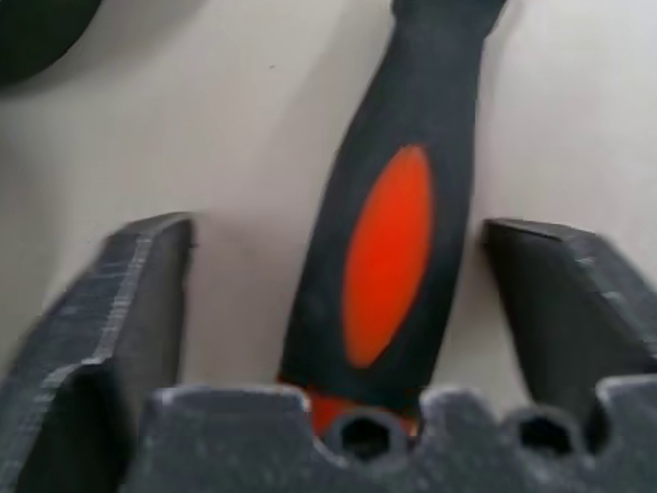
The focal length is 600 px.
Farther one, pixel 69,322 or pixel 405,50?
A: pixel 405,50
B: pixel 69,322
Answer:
A
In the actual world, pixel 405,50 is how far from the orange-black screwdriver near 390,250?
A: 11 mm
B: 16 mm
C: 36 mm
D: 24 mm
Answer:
C
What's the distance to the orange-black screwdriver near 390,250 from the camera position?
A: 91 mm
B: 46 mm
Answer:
A
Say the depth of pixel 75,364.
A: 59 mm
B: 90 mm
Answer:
A
